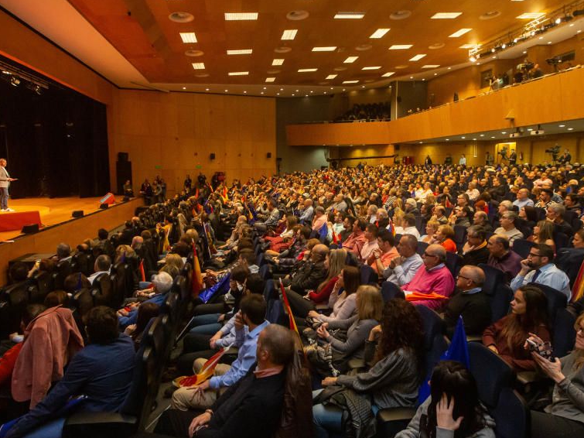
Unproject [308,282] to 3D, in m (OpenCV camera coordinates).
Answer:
(0.17, 0.65, 4.43)

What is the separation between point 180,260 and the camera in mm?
4855

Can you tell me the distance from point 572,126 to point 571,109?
8.62 ft

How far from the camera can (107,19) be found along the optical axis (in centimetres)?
936

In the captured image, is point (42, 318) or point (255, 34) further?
point (255, 34)

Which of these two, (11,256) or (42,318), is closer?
(42,318)

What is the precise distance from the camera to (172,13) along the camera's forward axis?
9841mm

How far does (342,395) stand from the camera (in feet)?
7.56

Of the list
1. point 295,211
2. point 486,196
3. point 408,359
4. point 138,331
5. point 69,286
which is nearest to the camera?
point 408,359

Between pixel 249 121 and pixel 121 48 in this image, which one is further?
pixel 249 121

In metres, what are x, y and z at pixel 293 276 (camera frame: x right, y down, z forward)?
(0.02, 0.68, 5.08)

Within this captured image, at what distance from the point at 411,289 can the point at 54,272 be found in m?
4.15

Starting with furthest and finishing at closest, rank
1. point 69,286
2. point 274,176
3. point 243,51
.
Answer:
point 274,176 → point 243,51 → point 69,286

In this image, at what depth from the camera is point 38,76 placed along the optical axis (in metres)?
12.5

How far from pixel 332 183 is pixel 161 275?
10.8m

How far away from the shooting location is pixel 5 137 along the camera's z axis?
16.1m

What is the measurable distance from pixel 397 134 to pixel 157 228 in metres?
18.4

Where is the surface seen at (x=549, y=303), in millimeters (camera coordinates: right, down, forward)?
(1626, 533, 2633)

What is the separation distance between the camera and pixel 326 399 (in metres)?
2.37

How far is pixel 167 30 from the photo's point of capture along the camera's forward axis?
11065 mm

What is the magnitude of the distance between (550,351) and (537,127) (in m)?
14.1

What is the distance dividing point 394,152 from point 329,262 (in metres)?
23.0

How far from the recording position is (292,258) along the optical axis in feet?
19.0
